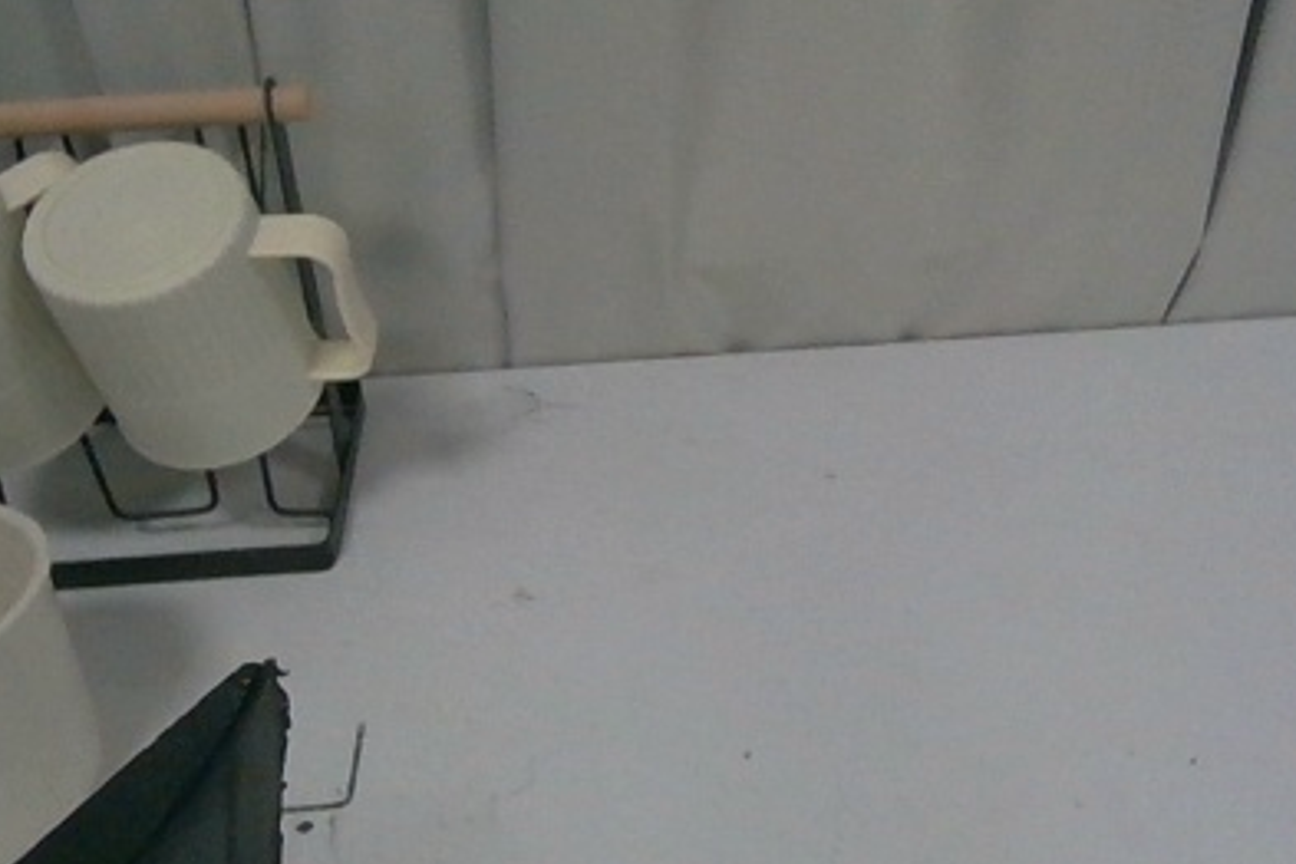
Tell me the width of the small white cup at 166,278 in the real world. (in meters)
0.093 meters.
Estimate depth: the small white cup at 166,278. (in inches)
16.8 inches.
